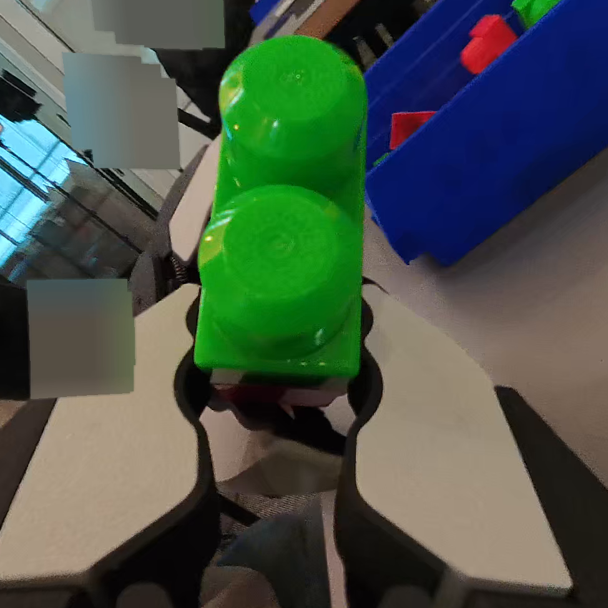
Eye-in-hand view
1. Estimate the real-world distance between the green block at pixel (284, 223) and point (308, 567). I need it in inches.
19.2 inches
2. Estimate the real-world distance between point (100, 233) and point (210, 554). I need it in inches.
190.8 inches
3. Estimate the real-world distance between point (519, 316) and point (494, 559). I need it in inches.
10.4 inches
4. Estimate the real-world distance between point (264, 283) and point (243, 155). I need it in inches.
1.1 inches
5. Estimate how far from the lens the green block at pixel (284, 223) is. I need it in inches.
3.2 inches
6. I want to know how far point (210, 554) is from the camera. I need it in inches.
2.9 inches
7. Is the separation between point (243, 155) and the camera under 2 inches? Return a boolean.
false
8. quick q: point (308, 567) under 40 inches from the cam? Return a boolean.
true
